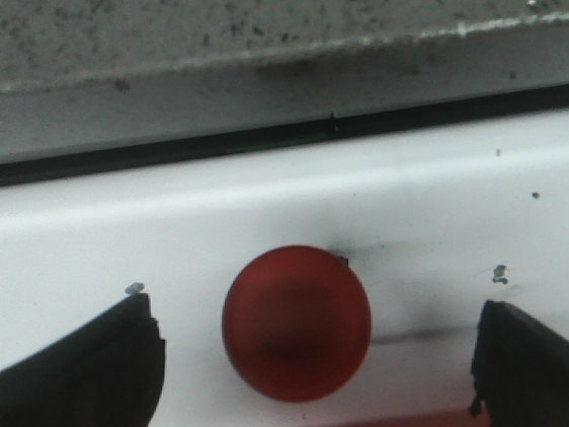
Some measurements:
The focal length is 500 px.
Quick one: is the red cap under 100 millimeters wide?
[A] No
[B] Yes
B
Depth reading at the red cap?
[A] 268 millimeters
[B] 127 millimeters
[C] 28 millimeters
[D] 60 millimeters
B
